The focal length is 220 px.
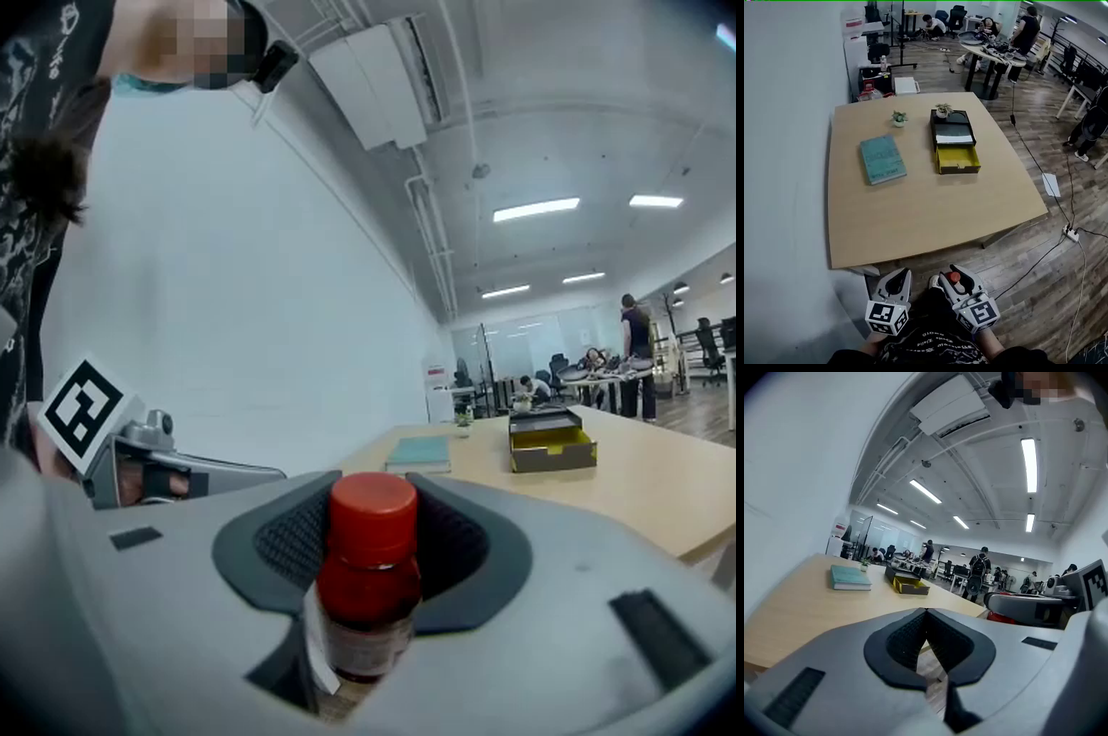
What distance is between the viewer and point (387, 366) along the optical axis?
151.1 cm

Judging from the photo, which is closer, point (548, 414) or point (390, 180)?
point (548, 414)

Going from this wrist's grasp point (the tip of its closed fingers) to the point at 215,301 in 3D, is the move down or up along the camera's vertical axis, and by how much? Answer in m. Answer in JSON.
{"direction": "up", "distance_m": 0.212}

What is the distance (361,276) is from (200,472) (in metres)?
1.397

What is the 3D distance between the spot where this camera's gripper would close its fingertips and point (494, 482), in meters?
0.466

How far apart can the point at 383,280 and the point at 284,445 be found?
1594 millimetres

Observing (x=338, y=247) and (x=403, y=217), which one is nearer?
(x=338, y=247)

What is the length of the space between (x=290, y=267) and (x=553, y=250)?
6.531 m

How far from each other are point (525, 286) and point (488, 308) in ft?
3.751

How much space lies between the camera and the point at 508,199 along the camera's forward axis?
103.99 inches

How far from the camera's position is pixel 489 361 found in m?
2.934

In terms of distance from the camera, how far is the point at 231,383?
0.469 m

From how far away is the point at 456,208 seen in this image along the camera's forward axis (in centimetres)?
291.8

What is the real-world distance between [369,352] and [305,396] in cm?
63.1

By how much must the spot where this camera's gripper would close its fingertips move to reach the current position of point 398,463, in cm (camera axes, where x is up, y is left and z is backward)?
(-21.2, -8.9, -45.4)

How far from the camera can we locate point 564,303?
4.287 metres

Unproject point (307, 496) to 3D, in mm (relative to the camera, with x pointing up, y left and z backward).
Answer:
(-50, 24, -76)

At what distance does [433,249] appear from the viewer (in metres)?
2.781

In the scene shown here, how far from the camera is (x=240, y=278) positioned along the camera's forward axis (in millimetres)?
527

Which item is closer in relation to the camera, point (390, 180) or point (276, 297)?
point (276, 297)

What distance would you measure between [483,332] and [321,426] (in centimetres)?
305.5

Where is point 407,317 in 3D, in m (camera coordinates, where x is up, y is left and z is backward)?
(0.568, -0.452, -2.407)

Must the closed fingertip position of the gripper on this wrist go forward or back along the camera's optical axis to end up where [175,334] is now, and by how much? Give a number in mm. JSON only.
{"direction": "forward", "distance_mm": 253}

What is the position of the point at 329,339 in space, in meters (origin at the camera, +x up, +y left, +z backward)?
(0.119, 0.162, -0.903)

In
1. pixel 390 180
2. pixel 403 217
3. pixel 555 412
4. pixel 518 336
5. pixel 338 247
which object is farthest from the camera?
pixel 518 336

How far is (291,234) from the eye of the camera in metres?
0.750

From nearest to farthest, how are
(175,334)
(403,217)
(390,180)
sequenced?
1. (175,334)
2. (390,180)
3. (403,217)
